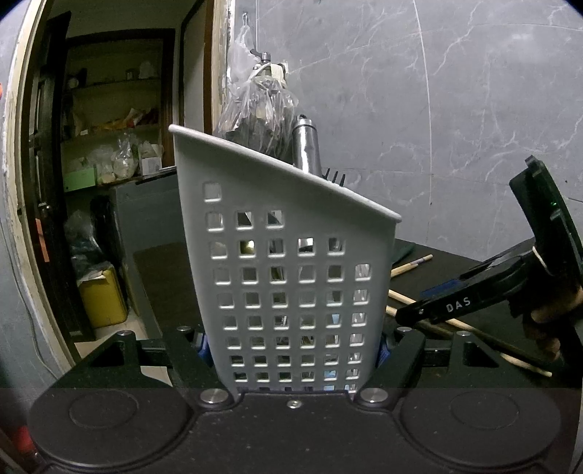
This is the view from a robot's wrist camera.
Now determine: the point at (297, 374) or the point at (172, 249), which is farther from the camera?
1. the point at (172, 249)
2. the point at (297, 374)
1
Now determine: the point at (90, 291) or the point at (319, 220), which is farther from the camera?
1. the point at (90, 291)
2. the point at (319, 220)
1
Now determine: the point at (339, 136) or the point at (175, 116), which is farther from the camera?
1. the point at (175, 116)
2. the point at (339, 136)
1
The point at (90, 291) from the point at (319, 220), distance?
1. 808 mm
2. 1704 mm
2
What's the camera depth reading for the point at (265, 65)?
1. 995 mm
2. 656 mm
2
